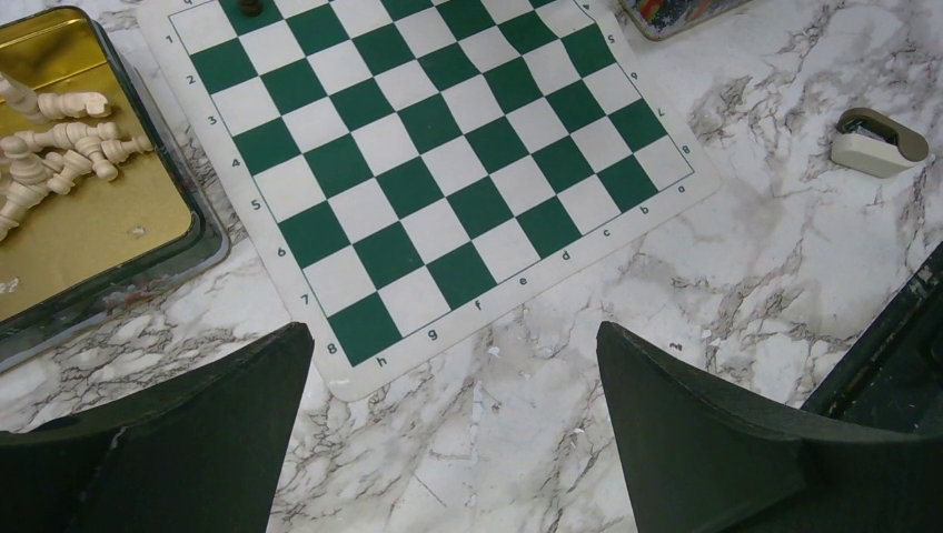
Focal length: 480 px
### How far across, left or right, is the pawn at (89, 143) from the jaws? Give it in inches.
Roughly 9.5 in left for the pawn at (89, 143).

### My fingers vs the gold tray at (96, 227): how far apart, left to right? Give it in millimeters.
238 mm left or so.

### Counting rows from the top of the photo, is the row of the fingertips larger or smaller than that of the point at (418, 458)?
The row number is smaller for the fingertips.

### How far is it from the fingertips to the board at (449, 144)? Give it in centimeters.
My estimate: 23.8 cm.

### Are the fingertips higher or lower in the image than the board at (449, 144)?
The fingertips are lower in the image.

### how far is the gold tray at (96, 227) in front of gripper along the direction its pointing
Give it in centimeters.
Roughly 14.2 cm ahead of the tips.

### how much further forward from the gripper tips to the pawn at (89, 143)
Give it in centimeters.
18.2 cm forward.

